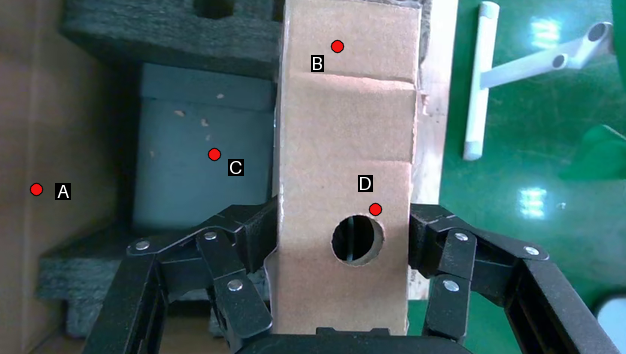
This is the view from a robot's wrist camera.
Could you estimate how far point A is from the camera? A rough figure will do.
About 12 in.

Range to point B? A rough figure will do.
About 5 in.

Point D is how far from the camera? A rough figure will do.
About 5 in.

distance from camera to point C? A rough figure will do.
About 17 in.

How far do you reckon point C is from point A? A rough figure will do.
About 7 in.

